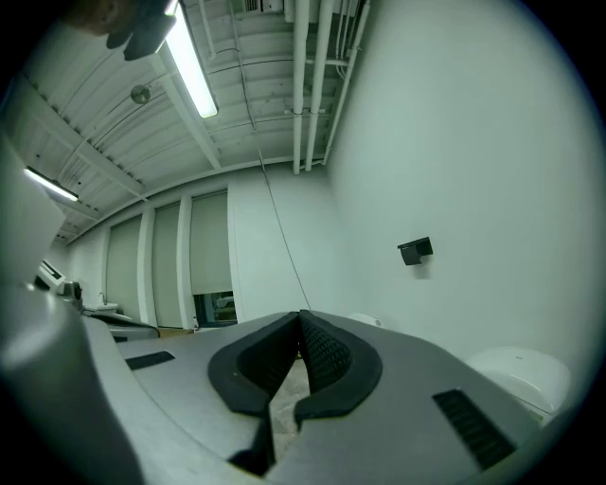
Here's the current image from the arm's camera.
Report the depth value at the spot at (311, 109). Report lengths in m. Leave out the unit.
1.096
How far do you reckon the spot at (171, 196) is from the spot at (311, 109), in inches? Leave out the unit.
95.7
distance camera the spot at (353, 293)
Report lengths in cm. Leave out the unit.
158.5
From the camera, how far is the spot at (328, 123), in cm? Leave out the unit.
160.9
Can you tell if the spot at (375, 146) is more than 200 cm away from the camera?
No
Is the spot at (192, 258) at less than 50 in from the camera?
No
